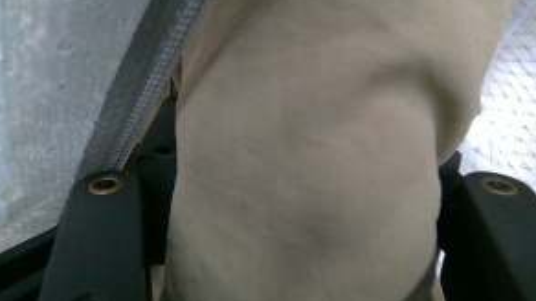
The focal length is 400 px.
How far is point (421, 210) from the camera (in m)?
0.065
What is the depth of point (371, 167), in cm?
6.2
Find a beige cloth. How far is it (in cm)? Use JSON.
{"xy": [347, 32], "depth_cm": 6.5}
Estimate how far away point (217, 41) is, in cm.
7.0
